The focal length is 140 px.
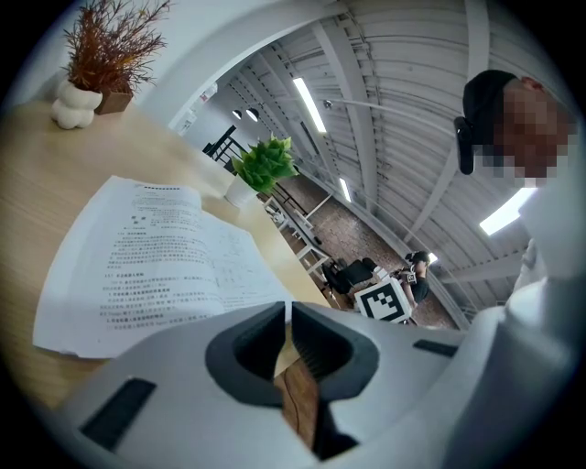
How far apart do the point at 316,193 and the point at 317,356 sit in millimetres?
5134

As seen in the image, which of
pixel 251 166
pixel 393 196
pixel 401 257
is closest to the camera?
pixel 251 166

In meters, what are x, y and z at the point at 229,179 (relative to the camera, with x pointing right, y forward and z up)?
(-0.338, 0.677, 0.295)

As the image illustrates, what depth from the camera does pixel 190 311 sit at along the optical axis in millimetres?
93

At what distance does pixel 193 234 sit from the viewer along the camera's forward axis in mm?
159

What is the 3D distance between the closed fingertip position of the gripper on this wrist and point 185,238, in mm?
149

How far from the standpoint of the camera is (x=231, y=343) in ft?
0.17

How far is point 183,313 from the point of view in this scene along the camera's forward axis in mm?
87

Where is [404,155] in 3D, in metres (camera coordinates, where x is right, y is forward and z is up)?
(2.005, 1.877, 1.430)

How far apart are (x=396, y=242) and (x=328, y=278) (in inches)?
120.59

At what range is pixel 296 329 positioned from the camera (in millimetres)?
95

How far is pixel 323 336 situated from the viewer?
0.224ft

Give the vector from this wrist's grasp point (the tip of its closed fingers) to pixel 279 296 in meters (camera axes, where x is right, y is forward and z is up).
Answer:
(-0.035, 0.170, -0.078)

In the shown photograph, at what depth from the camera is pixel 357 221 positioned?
4.39 meters

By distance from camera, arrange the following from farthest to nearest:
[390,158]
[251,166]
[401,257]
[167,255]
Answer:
1. [401,257]
2. [390,158]
3. [251,166]
4. [167,255]

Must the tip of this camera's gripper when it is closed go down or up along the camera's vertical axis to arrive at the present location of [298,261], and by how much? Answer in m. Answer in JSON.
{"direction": "down", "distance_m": 0.064}

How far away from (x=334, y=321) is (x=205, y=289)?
121mm

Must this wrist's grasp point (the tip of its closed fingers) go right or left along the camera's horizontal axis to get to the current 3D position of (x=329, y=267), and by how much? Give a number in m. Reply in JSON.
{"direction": "right", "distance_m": 0.705}

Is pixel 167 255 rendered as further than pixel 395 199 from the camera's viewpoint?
No

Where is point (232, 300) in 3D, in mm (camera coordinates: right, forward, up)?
(-86, 177, -94)

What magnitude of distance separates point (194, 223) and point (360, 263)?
267.2cm

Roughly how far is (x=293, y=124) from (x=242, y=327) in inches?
212.92

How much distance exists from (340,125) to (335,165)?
5.578 feet

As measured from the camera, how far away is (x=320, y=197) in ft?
15.83

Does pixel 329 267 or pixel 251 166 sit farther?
pixel 329 267

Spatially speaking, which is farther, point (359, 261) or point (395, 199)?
point (395, 199)

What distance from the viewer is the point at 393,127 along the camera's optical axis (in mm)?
1627
